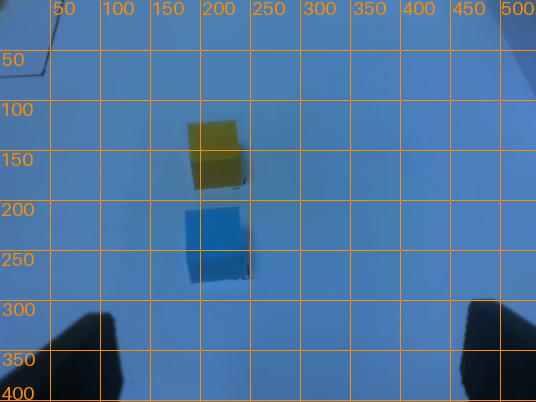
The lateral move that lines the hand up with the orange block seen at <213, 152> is 4 cm left.
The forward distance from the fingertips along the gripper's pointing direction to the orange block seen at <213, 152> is 28 cm.
